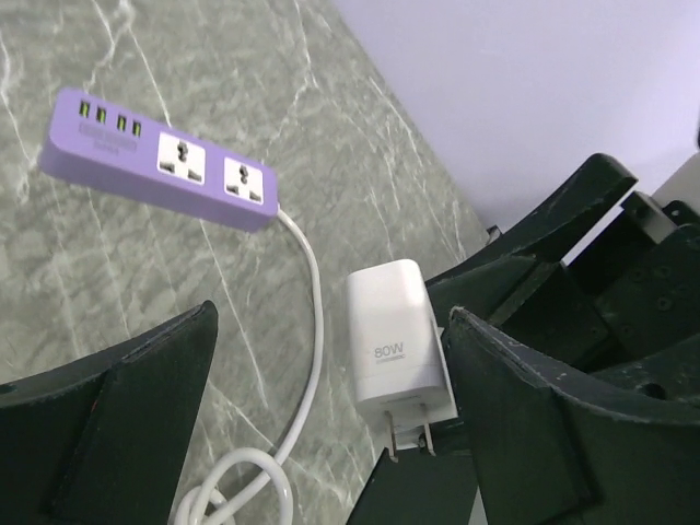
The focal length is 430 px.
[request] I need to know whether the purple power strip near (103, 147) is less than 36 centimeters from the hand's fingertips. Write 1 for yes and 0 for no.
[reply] 1
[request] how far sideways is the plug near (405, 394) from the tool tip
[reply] I'd say 24 millimeters right.
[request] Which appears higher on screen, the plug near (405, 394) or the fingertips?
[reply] The fingertips are higher in the camera image.
